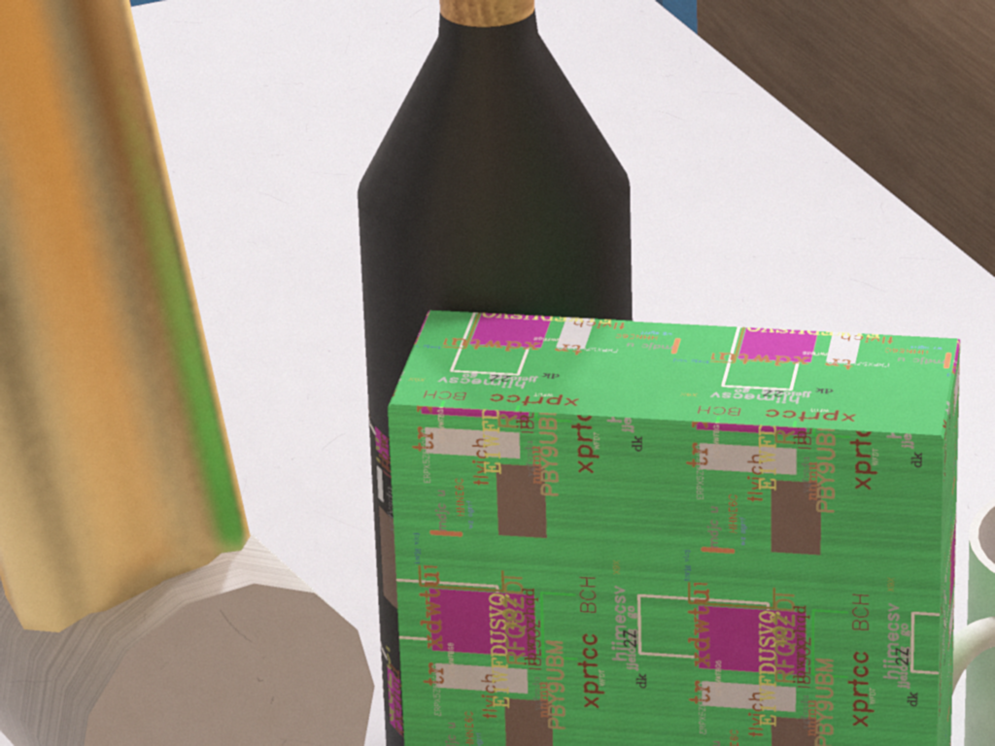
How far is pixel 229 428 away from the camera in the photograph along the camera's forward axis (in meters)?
1.690

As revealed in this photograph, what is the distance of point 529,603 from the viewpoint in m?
1.277

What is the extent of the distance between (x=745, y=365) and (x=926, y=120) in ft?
2.487

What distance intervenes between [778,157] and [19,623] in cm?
80.2

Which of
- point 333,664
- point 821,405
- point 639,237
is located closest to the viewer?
point 333,664

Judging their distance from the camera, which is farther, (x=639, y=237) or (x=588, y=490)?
(x=639, y=237)

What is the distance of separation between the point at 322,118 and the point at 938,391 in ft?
2.466

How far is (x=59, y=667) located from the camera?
1145 millimetres

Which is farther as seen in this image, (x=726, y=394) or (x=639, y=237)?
(x=639, y=237)

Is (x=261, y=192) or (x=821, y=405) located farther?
(x=261, y=192)

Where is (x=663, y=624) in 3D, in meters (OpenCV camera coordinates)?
(0.051, 0.077, 1.272)

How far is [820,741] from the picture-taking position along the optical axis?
1281 mm

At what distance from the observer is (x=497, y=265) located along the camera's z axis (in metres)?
1.304

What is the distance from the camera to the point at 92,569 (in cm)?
113.5

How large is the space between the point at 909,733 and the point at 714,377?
0.125 metres

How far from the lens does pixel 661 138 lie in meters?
1.927

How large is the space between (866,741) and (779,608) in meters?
0.053

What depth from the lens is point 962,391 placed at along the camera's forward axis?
66.87 inches

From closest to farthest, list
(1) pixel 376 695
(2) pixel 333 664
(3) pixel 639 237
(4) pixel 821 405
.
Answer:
(2) pixel 333 664, (4) pixel 821 405, (1) pixel 376 695, (3) pixel 639 237

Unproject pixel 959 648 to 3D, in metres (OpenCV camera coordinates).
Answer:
(0.151, 0.090, 1.358)

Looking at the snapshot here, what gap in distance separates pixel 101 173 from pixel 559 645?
27.2 cm

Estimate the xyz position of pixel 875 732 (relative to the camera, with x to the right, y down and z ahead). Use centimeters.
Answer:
(11.6, 11.0, 127.6)

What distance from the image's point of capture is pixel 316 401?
67.27 inches
